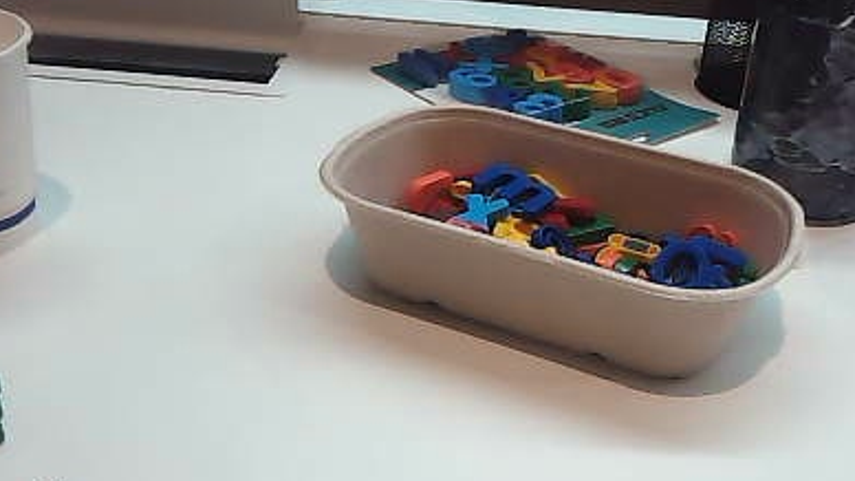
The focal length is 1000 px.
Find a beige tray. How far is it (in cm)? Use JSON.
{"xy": [648, 327], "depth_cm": 34.9}
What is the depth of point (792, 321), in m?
0.413
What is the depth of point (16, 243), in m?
0.418
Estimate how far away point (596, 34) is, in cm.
71.2
